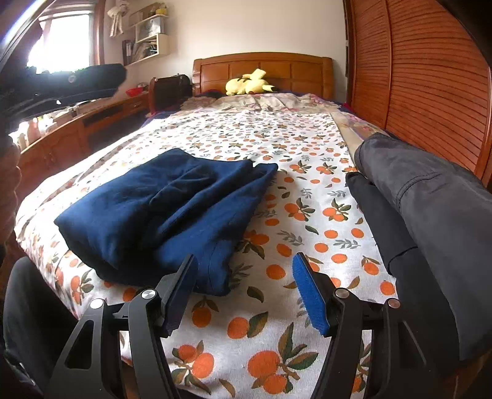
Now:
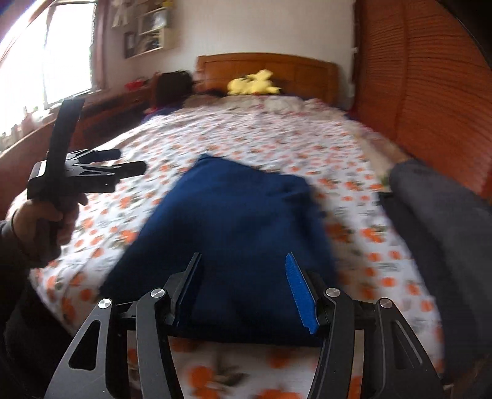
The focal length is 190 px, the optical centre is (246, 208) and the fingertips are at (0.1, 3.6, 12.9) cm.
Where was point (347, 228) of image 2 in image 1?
[308, 207]
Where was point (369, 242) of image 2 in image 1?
[328, 221]
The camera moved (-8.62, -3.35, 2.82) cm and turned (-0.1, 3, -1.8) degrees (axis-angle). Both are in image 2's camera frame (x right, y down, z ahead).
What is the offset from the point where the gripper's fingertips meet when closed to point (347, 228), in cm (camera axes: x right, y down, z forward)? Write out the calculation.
Same point in image 1: (308, 207)
Lens distortion: too large to triangulate
Estimated depth ≈ 29.4 cm
Right of the camera ≈ 17.5 cm
Down from the camera ≈ 3.3 cm
From the fingertips = (right, down, depth) − fingertips = (17.5, 3.3, 29.4) − (0.1, 3.6, 12.9) = (17.4, -0.3, 16.5) cm
Would the fingertips close on that exact spot? no
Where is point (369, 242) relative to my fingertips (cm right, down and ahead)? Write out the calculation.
Same point in image 1: (328, 221)
Lens distortion: too large to triangulate
Estimated depth ≈ 25.9 cm
Right of the camera ≈ 20.0 cm
Down from the camera ≈ 5.6 cm
From the fingertips = (right, down, depth) − fingertips = (20.0, 5.6, 25.9) − (0.1, 3.6, 12.9) = (19.9, 2.0, 13.0) cm
Would the fingertips close on that exact spot? no
